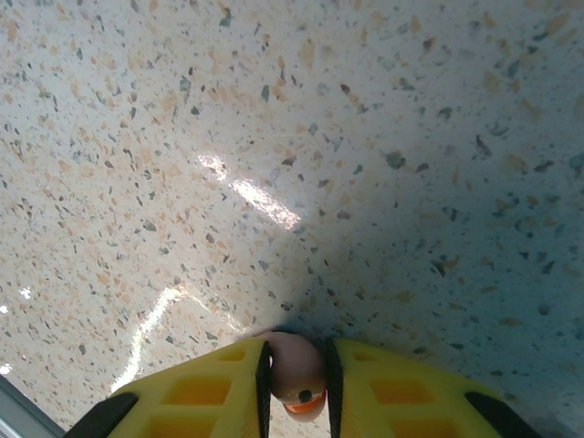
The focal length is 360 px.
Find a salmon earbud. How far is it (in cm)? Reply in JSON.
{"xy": [297, 371], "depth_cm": 8.4}
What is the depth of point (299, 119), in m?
0.075
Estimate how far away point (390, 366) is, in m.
0.072
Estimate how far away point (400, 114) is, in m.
0.068
